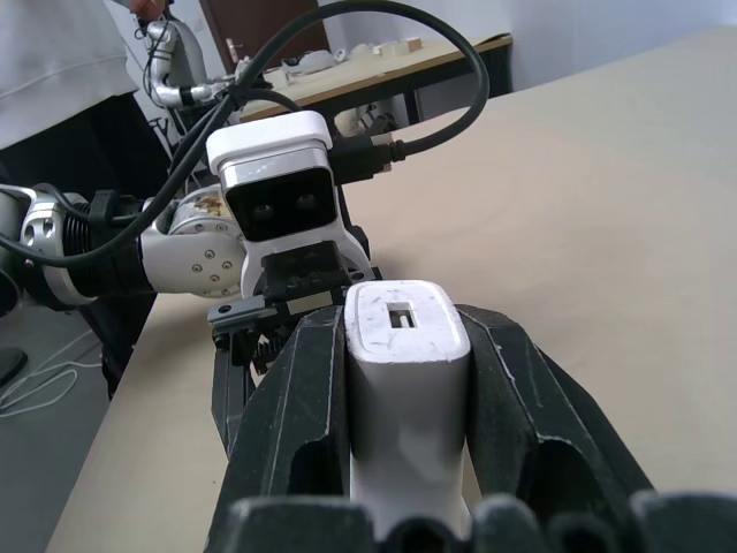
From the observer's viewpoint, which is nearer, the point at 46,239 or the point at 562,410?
the point at 562,410

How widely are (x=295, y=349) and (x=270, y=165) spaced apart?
0.111 metres

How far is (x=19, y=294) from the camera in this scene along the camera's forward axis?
25.6 centimetres

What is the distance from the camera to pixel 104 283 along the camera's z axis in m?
0.267

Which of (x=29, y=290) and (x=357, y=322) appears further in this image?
(x=29, y=290)

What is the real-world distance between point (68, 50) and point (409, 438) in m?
0.985

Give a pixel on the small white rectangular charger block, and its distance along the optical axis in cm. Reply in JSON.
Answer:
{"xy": [404, 391], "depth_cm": 7.5}

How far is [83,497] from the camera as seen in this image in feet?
0.682

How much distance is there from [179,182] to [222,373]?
0.078m

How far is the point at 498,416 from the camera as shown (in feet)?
0.220

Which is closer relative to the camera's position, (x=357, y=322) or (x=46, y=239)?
(x=357, y=322)

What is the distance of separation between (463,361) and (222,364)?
0.414 feet

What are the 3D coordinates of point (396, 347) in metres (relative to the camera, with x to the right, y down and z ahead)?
(0.006, 0.012, 0.077)

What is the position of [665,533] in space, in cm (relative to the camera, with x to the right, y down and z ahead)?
(3.0, 2.6, 4.4)

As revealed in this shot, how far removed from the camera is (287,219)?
0.626 ft

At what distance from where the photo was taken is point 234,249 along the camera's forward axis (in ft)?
0.878

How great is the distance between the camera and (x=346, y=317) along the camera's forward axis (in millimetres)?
87

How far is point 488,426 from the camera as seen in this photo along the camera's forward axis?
7.1cm
